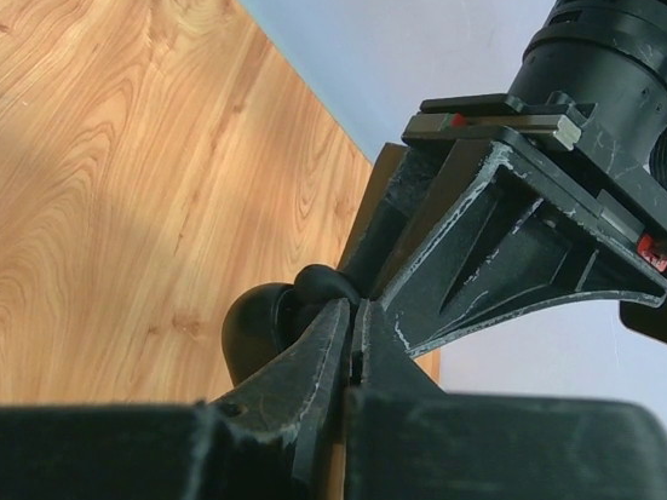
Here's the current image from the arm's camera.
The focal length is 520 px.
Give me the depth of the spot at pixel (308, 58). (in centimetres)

Roughly 63 centimetres from the viewpoint.

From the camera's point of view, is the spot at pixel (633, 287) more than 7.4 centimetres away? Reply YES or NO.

YES

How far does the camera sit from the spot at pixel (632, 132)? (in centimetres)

Estimated at 17 centimetres.

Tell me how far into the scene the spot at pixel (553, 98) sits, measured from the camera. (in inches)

About 6 inches.

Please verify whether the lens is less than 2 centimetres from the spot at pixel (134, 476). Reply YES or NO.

NO

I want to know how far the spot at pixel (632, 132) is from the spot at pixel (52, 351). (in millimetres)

Around 315 millimetres, point to point.

